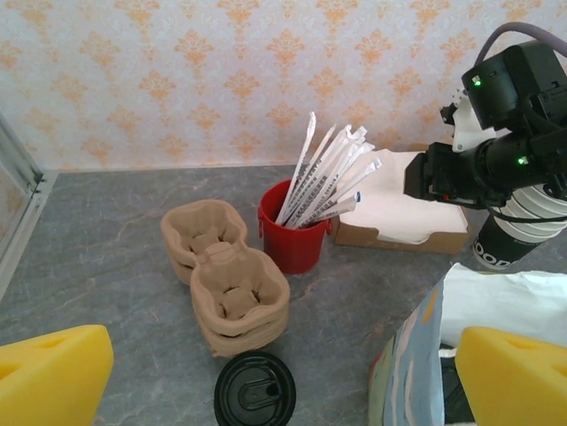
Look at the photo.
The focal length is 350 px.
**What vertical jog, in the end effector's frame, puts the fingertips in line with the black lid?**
11.2 inches down

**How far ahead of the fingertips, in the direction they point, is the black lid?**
7.8 inches

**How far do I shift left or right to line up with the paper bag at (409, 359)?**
3.8 inches right

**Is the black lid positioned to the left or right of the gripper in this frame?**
left

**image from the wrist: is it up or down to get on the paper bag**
down

